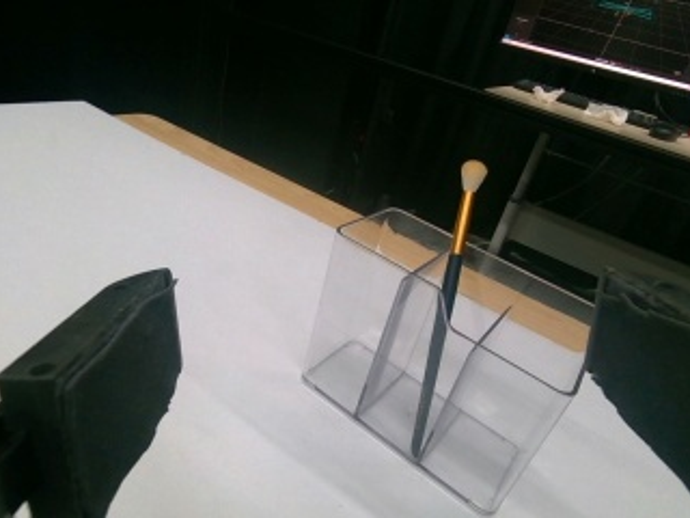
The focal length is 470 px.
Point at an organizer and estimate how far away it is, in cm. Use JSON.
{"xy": [514, 331], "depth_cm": 25.5}
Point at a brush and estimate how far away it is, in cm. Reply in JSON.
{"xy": [473, 169], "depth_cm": 25.2}
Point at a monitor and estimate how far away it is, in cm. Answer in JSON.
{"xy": [665, 44], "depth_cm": 131.9}
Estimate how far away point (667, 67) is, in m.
1.33
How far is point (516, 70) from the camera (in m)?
1.76
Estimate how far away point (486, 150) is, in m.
1.96
